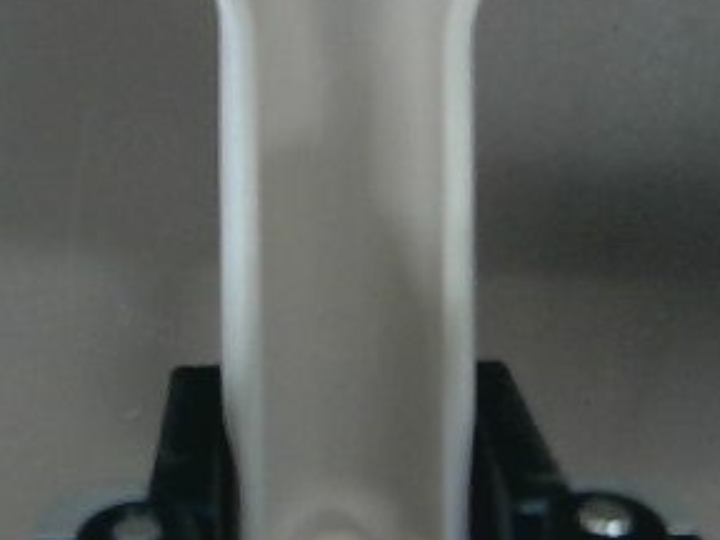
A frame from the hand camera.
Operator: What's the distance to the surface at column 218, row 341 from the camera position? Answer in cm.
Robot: roughly 22.0 cm
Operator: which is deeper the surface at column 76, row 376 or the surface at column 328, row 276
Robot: the surface at column 76, row 376
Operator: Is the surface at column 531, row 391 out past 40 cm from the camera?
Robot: no
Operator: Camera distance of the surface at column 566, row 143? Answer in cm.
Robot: roughly 21.4 cm
